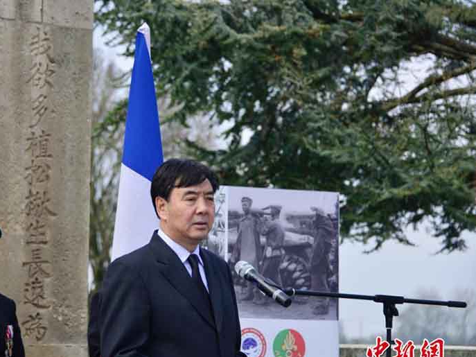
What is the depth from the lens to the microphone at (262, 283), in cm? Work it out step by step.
Edge pixels: (235, 263), (290, 303)
True size parallel to the image plane ≈ 24.5 cm
Size in the image = √((290 - 235)² + (303 - 263)²) = 68 px
Focal length ≈ 1060 px
Depth = focal length × true size / size in the image = 1060 × 24.5 / 68 = 381.9 cm
